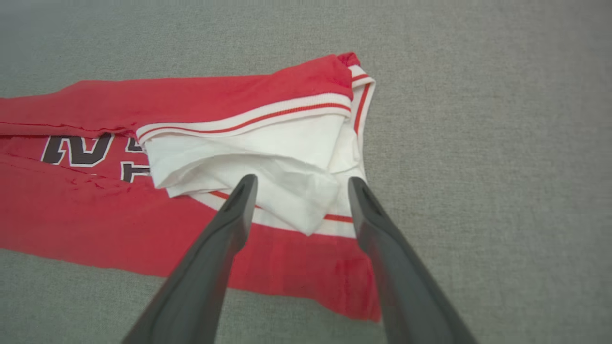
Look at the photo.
farther from lens, the point at (292,129) or the point at (365,311)	the point at (292,129)
the point at (344,62) depth	178 millimeters
the point at (256,139) depth from viewpoint	164 millimeters
nearer of the point at (170,114) and the point at (393,236)	the point at (393,236)
the point at (365,65) depth (from camera)	194 millimeters
the point at (256,139)–the point at (365,65) distance	111 millimeters
